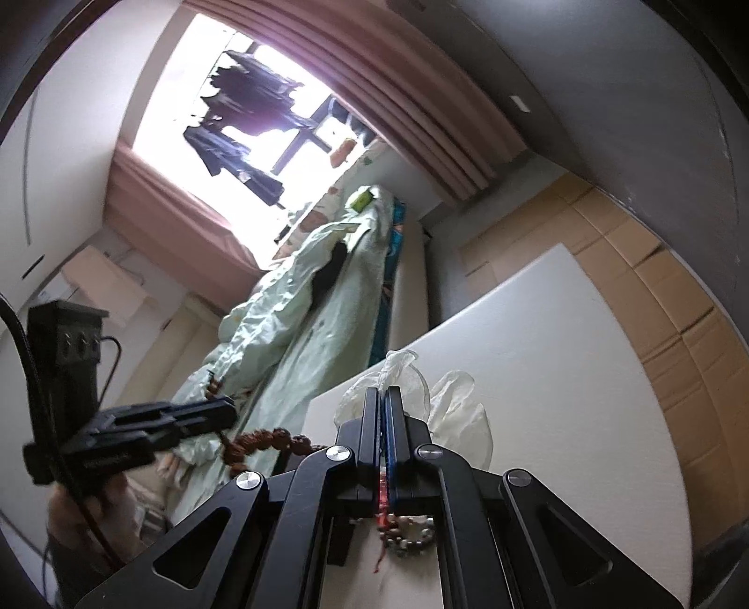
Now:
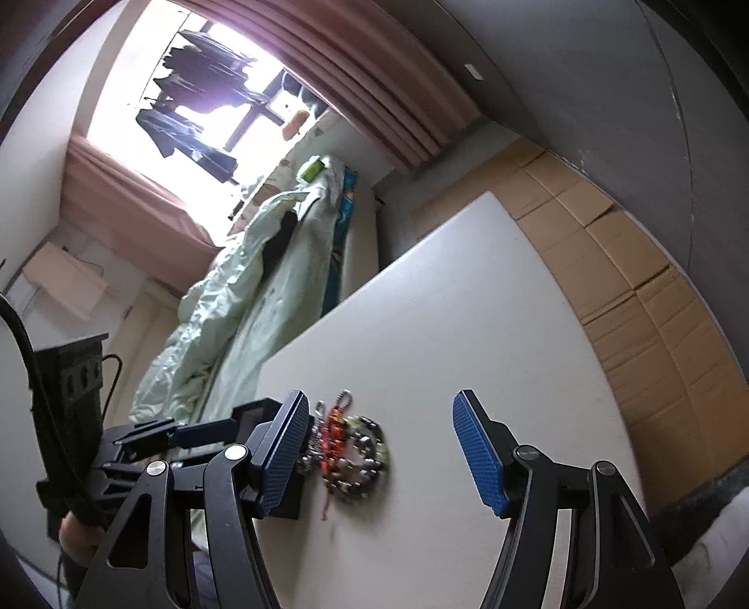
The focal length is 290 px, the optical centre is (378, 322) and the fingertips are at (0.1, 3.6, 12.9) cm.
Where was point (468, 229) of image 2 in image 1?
[542, 281]
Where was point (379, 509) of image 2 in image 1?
[438, 567]
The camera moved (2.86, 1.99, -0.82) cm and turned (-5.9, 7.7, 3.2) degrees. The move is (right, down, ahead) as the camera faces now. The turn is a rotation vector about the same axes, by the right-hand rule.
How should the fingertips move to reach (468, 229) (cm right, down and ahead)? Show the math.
Match in image 1: (542, 281)
Lens distortion: too large to triangulate
Estimated depth ~ 24.5 cm
Right of the camera ~ 8.2 cm
Down from the camera ~ -8.5 cm
Offset = (right, down, depth) - fingertips = (8.2, -8.5, 24.5) - (0.1, 3.6, 12.9) = (8.1, -12.1, 11.6) cm
Would the fingertips close on that exact spot? no
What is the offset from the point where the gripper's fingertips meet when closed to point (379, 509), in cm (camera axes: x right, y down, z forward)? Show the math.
Match in image 1: (438, 567)
Lens distortion: too large to triangulate
Estimated depth ~ 17.1 cm
Right of the camera ~ 0.1 cm
Down from the camera ~ 13.0 cm
Offset = (right, down, depth) - fingertips = (0.1, 13.0, 17.1) - (0.1, 3.6, 12.9) = (0.0, 9.4, 4.2) cm
Would the fingertips close on that exact spot? no
